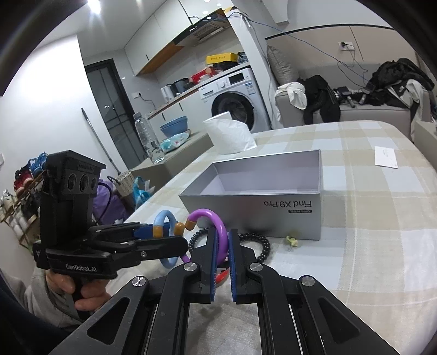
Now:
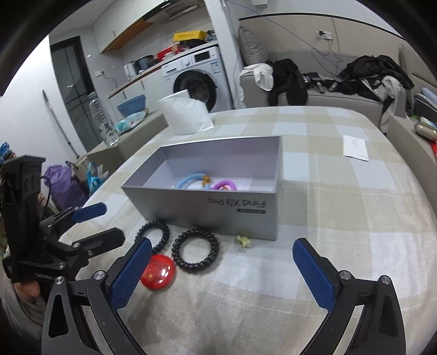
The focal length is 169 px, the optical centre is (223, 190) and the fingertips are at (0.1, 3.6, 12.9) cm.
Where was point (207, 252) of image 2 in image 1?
[259, 252]
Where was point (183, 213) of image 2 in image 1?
[238, 218]
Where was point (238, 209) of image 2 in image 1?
[289, 210]
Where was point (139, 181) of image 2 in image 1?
[196, 190]
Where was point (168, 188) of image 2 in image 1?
[225, 195]
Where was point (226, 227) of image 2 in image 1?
[276, 229]
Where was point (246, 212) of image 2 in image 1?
[296, 213]
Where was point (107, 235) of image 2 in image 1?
[169, 241]
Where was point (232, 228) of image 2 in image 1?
[282, 230]
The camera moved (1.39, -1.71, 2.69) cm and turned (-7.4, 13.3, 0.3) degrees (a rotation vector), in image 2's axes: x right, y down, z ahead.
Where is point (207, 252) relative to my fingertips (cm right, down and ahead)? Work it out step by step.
Same point in image 1: (259, 252)
Lens distortion: small
Without the rotation = (259, 252) rotated by (7.4, -13.3, -0.3) degrees = (219, 227)
Disparity in y = 227 - 252 = -25 px
Pixels from centre = 227 - 190 = 37 px
Depth = (focal length * move down - pixels from centre * move ahead) / disparity = (169 * (-1.71) - 37 * 2.69) / (-25) = (-288.99 - 99.53) / (-25) = -388.52 / (-25) = 15.5 cm
Right of the camera ~ -1.6 cm
Down from the camera ~ 6.1 cm
From the fingertips = (right, down, depth) - fingertips = (-1.6, 6.1, 15.5) - (0.1, 3.6, 12.9) = (-1.7, 2.5, 2.6) cm
Would closing now pinch that exact spot? no
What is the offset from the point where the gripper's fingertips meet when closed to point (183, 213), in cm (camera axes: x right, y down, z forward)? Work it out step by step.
Same point in image 1: (238, 218)
Lens distortion: small
Without the rotation = (238, 218) rotated by (7.4, -13.3, -0.3) degrees = (199, 196)
Disparity in y = 196 - 213 = -17 px
Pixels from centre = 196 - 190 = 6 px
Depth = (focal length * move down - pixels from centre * move ahead) / disparity = (169 * (-1.71) - 6 * 2.69) / (-17) = (-288.99 - 16.14) / (-17) = -305.13 / (-17) = 17.9 cm
Right of the camera = (x - centre x) * depth / focal length = (183 - 223) * 17.9 / 169 = -4.2 cm
Down from the camera = (y - centre y) * depth / focal length = (213 - 190) * 17.9 / 169 = 2.4 cm
From the fingertips = (right, down, depth) - fingertips = (-4.2, 2.4, 17.9) - (0.1, 3.6, 12.9) = (-4.3, -1.2, 5.0) cm
Would closing now pinch that exact spot? no
